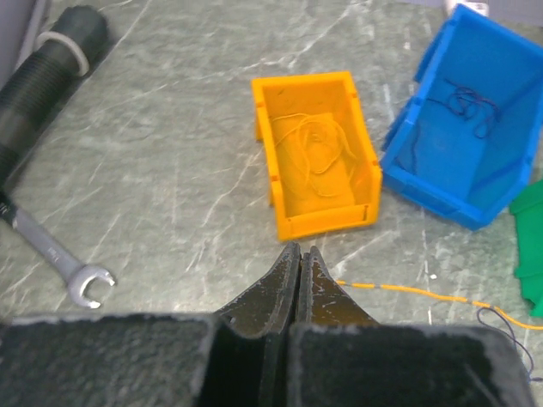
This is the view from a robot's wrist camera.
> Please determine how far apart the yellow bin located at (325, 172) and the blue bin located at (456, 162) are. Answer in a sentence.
From the yellow bin located at (325, 172) to the blue bin located at (456, 162) it is 8 inches.
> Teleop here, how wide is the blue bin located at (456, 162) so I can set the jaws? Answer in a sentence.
The real-world width of the blue bin located at (456, 162) is close to 6 inches.
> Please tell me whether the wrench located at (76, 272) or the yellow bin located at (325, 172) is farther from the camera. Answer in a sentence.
Of the wrench located at (76, 272) and the yellow bin located at (325, 172), the camera is farther from the yellow bin.
